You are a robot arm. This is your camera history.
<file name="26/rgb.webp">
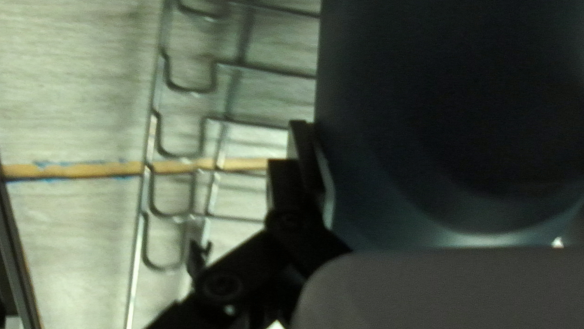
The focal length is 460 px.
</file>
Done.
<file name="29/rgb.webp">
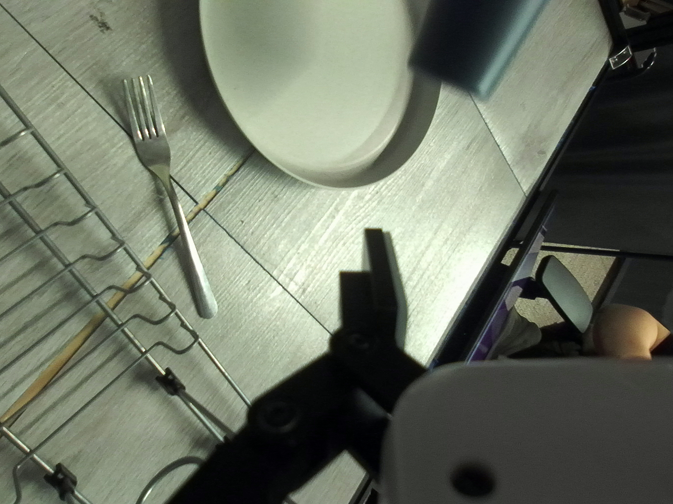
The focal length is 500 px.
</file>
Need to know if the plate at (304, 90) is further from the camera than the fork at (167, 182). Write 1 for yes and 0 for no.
1
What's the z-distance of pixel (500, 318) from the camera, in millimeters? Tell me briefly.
Pixel (500, 318) is at a depth of 595 mm.
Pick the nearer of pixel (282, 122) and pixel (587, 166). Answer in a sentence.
Weighing pixel (282, 122) against pixel (587, 166) for camera distance, the nearer is pixel (282, 122).
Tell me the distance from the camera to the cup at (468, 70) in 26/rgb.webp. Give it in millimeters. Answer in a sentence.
The cup at (468, 70) in 26/rgb.webp appears at a camera distance of 103 mm.
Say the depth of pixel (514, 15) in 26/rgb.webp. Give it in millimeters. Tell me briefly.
Pixel (514, 15) in 26/rgb.webp is at a depth of 95 mm.
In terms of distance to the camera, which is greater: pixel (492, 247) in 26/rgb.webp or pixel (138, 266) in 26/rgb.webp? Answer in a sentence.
When pixel (492, 247) in 26/rgb.webp and pixel (138, 266) in 26/rgb.webp are compared by camera distance, the farther is pixel (138, 266) in 26/rgb.webp.
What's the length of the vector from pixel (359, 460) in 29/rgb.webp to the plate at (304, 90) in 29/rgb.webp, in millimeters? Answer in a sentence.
The straight-line distance between pixel (359, 460) in 29/rgb.webp and the plate at (304, 90) in 29/rgb.webp is 371 mm.
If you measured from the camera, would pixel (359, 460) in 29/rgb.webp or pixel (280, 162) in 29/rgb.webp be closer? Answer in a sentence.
Depth-wise, of pixel (359, 460) in 29/rgb.webp and pixel (280, 162) in 29/rgb.webp, the nearer is pixel (359, 460) in 29/rgb.webp.
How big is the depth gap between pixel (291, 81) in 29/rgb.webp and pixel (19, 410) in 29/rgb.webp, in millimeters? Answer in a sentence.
Pixel (291, 81) in 29/rgb.webp is farther from the camera than pixel (19, 410) in 29/rgb.webp by 104 mm.
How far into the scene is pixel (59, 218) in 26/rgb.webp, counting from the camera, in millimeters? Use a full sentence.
The camera's distance to pixel (59, 218) in 26/rgb.webp comes out to 227 mm.
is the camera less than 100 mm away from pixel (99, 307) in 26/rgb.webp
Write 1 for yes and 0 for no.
0
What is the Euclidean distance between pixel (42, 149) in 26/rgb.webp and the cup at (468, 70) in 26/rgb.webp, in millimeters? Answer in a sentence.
In the real scene, pixel (42, 149) in 26/rgb.webp and the cup at (468, 70) in 26/rgb.webp are separated by 187 mm, point to point.
